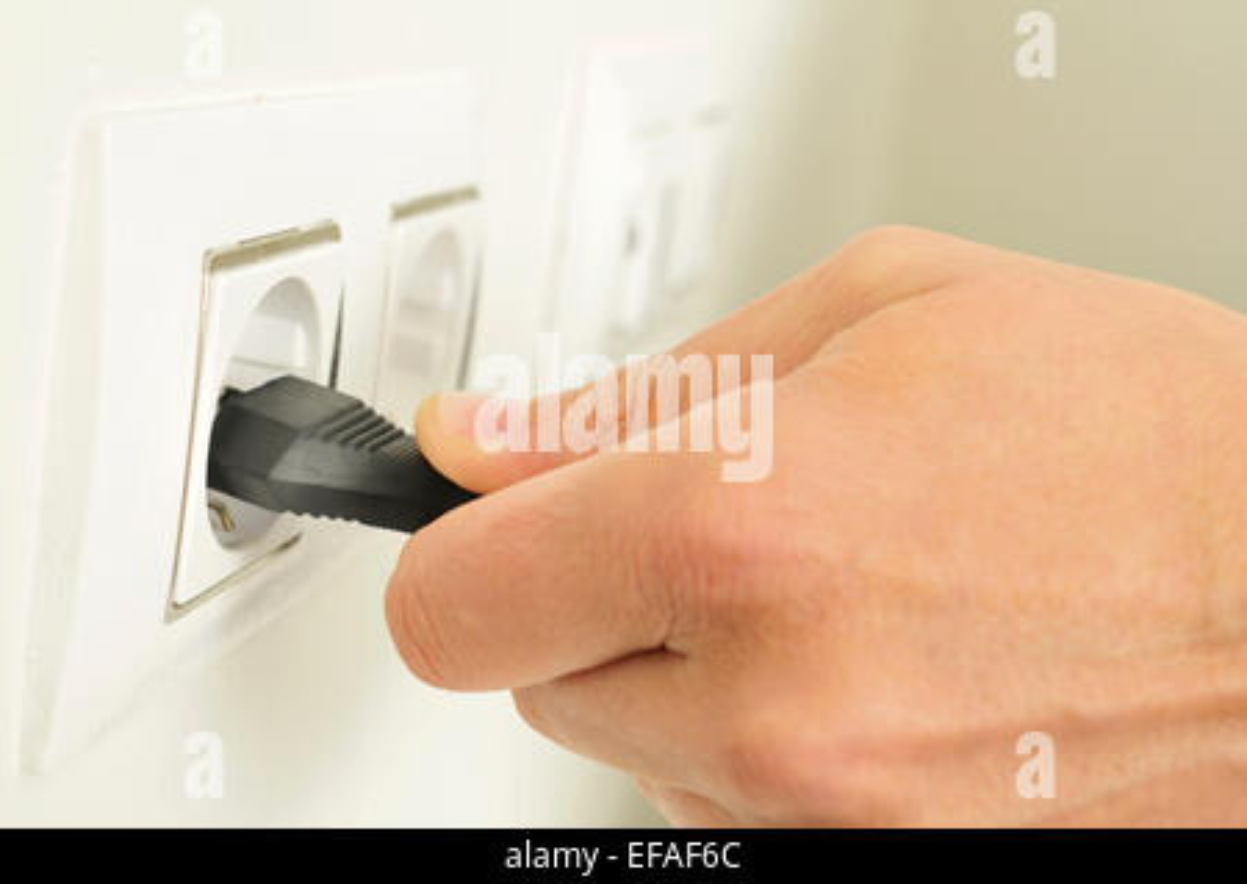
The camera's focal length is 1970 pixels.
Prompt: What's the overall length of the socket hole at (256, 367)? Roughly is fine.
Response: about 4 cm

